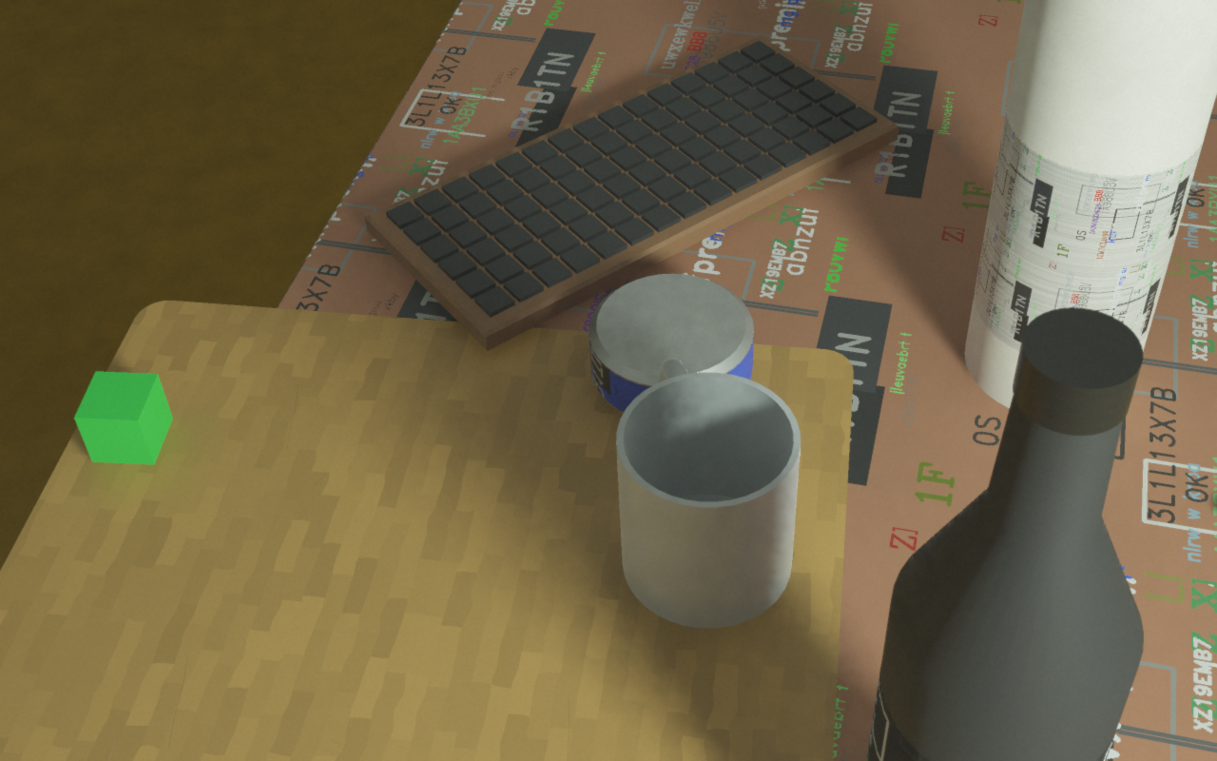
**Question:** Depth to the bottle at (1024, 576), please. Answer in a sentence.
**Answer:** From the viewpoint of this photo, the bottle at (1024, 576) is 43.2 centimetres away.

**Question:** Say the depth of the block at (124, 418). Tell me briefly.
**Answer:** The scene depth at the block at (124, 418) is 76.6 centimetres.

**Question:** What's the camera's distance to the mug at (707, 462)? Answer in a sentence.
**Answer:** The camera sees the mug at (707, 462) at a depth of 73.8 centimetres.

